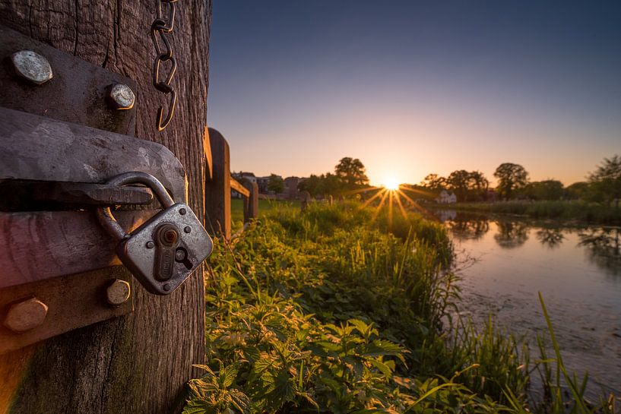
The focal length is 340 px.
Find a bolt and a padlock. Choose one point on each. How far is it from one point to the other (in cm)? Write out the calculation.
Bolt: at (32, 66), depth ~ 23.0 cm
Padlock: at (160, 240), depth ~ 24.4 cm
Offset in the image plane ~ 14.3 cm
Depth offset = 24.4 - 23.0 = 1.4 cm
Straight-line distance = sqrt(offset in the image plane**2 + depth offset**2) = sqrt(14.3**2 + 1.4**2) = 14.4 cm
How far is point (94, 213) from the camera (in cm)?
23.9
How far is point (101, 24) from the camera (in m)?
0.27
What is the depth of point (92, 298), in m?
0.25
